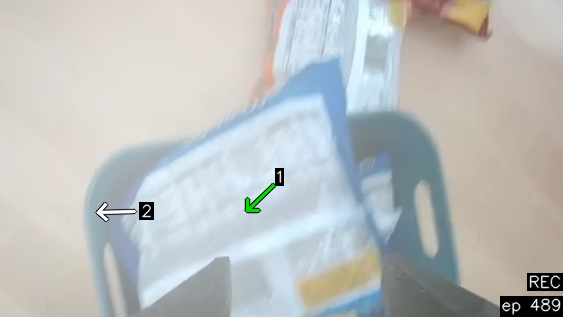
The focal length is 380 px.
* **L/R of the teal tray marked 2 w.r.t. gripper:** Left
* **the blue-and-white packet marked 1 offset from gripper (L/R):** 2.2 centimeters to the left
